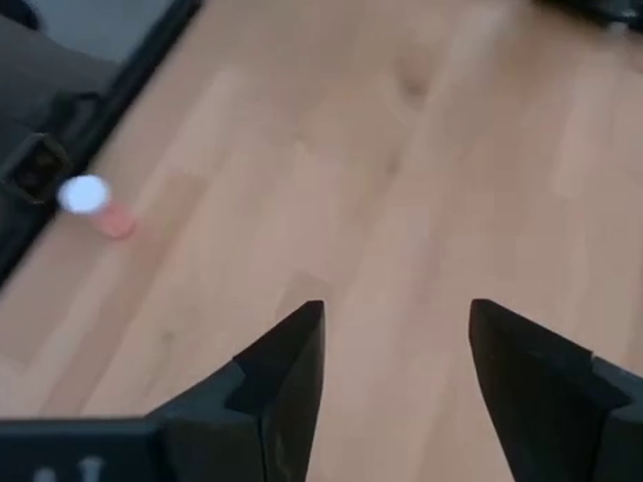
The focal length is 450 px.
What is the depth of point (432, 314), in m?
0.362
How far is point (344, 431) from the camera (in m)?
0.323
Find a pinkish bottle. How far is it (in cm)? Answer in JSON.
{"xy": [83, 194], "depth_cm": 29.4}
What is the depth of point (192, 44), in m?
0.420
